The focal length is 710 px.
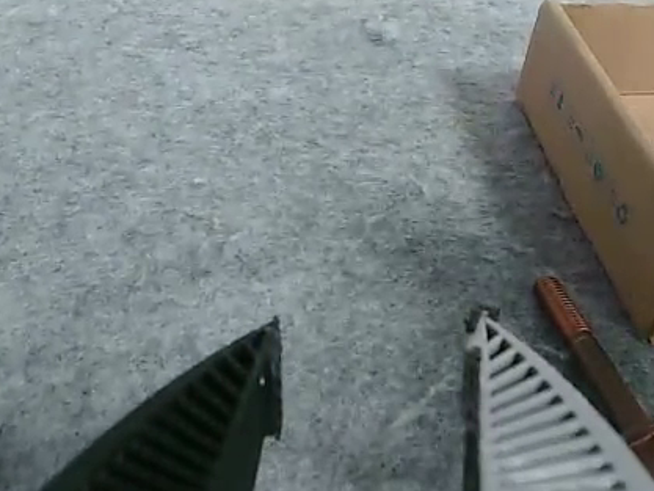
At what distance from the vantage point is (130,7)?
422 millimetres

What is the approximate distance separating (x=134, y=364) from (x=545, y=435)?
160mm

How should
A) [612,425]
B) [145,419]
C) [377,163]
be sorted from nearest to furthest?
[145,419]
[612,425]
[377,163]

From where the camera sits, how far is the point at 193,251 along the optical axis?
26.8 cm

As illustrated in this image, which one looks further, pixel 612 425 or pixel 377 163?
pixel 377 163

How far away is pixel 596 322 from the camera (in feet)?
0.826

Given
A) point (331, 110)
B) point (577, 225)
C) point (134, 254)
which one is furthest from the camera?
point (331, 110)

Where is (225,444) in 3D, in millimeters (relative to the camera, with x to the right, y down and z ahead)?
(-14, 28, 100)

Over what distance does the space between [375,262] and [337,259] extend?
0.014m

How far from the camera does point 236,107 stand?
1.137ft

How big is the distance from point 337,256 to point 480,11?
0.242 meters

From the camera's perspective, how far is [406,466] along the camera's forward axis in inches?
8.12

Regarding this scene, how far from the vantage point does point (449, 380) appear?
0.229 meters

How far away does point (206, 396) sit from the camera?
0.109 meters

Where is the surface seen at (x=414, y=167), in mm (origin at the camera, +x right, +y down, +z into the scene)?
(39, -35, 316)

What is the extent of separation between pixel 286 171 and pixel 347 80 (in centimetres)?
8.6

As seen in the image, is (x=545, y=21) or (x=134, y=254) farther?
(x=545, y=21)

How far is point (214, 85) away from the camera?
0.362 metres

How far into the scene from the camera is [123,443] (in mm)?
97

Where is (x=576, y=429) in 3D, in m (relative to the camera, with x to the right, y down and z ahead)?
(0.034, 0.025, 0.097)

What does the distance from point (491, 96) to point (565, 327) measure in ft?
0.531

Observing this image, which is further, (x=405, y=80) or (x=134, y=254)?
(x=405, y=80)

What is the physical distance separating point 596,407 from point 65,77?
11.55 inches
